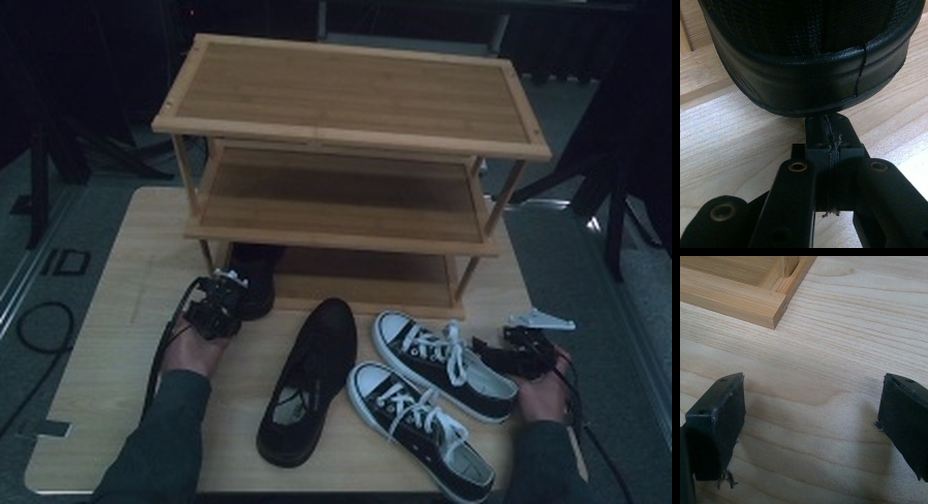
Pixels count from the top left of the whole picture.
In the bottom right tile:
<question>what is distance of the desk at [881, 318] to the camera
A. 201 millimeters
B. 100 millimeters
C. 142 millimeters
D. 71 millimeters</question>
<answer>C</answer>
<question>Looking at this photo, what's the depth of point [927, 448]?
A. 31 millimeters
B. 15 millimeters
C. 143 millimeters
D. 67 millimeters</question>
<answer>D</answer>
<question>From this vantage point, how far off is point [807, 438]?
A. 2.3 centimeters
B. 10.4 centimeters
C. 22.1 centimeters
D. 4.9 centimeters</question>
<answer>B</answer>
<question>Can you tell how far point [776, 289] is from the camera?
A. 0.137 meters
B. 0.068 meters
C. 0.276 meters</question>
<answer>A</answer>
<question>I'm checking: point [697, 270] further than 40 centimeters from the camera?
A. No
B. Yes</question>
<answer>A</answer>
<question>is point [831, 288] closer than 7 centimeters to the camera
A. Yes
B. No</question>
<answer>B</answer>
